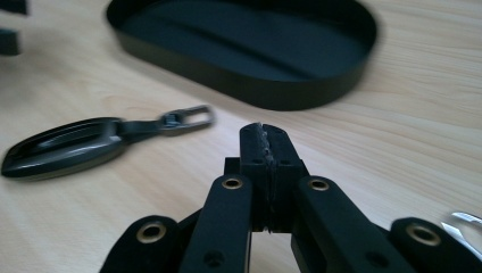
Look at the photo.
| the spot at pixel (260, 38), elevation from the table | 0.0 cm |
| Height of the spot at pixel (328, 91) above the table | 1.6 cm |
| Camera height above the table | 14.4 cm |
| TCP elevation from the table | 5.2 cm |
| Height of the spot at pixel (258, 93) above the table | 1.6 cm |
